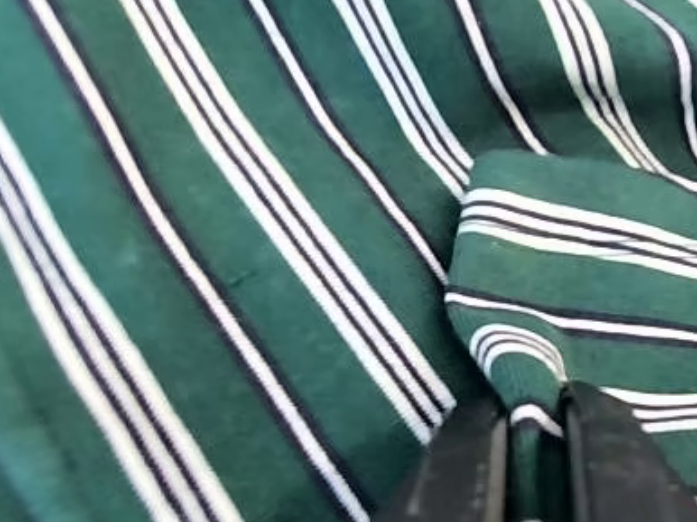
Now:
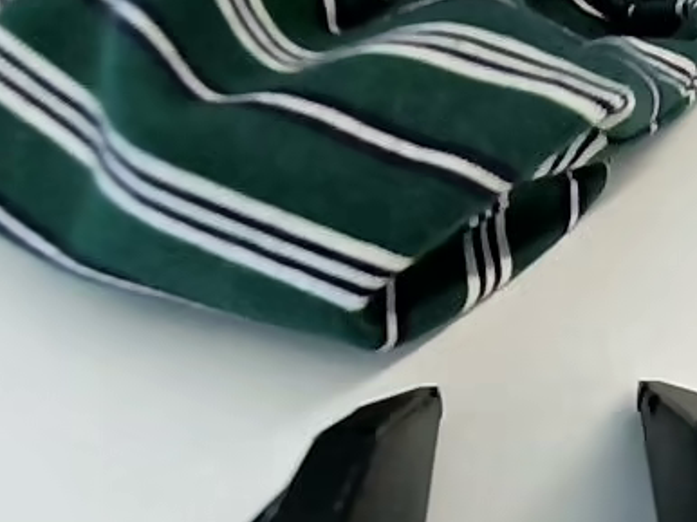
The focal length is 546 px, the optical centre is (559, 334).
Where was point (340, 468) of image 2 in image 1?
on the gripper
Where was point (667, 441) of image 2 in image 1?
on the gripper
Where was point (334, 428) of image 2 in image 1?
on the gripper
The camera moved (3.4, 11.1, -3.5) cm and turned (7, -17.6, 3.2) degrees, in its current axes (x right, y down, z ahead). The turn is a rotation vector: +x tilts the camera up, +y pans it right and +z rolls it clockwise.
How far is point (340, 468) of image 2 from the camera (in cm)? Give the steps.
In image 1: it moves with the camera, so can't triangulate
Estimated depth ≈ 6.9 cm
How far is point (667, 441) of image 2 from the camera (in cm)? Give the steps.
In image 1: it moves with the camera, so can't triangulate
Estimated depth ≈ 8.4 cm
